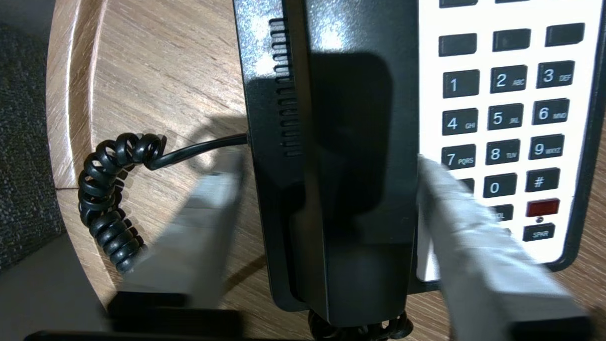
(1) Depth reading at the spot at pixel (113, 144) in mm? Answer in JSON.
Solution: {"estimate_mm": 159}
(2) I want the one farther from the camera, the spot at pixel (532, 9) or the spot at pixel (376, 50). Answer in JSON.
Solution: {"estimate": "spot at pixel (532, 9)"}
(3) Of the spot at pixel (474, 73) and the handset at pixel (358, 143), which is a longer way from the camera? Answer in JSON.
Solution: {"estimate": "spot at pixel (474, 73)"}
(4) how far away is the spot at pixel (469, 114) from the camera in this shot
Answer in mm. Answer in JSON.
Solution: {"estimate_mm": 128}
